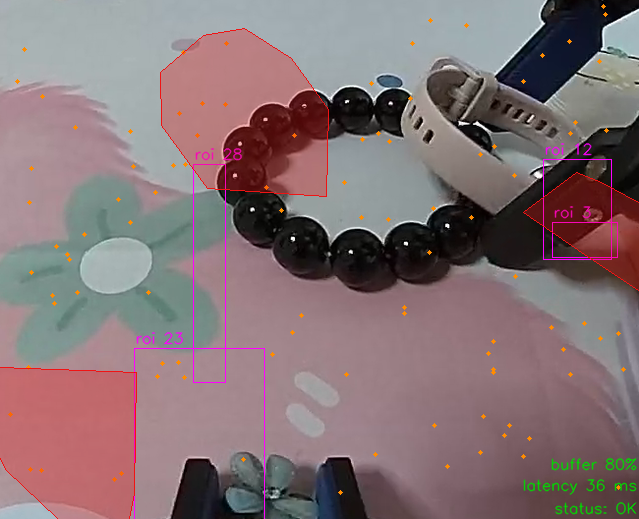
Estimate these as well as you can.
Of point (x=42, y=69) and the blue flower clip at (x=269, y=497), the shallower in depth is the blue flower clip at (x=269, y=497).
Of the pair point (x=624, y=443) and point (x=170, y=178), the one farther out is point (x=170, y=178).
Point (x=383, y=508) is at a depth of twelve centimetres.
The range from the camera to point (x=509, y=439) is fourteen centimetres.
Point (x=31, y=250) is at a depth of seventeen centimetres.
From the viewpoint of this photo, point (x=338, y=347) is fifteen centimetres away.
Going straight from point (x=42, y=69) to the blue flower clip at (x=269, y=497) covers twenty-one centimetres.
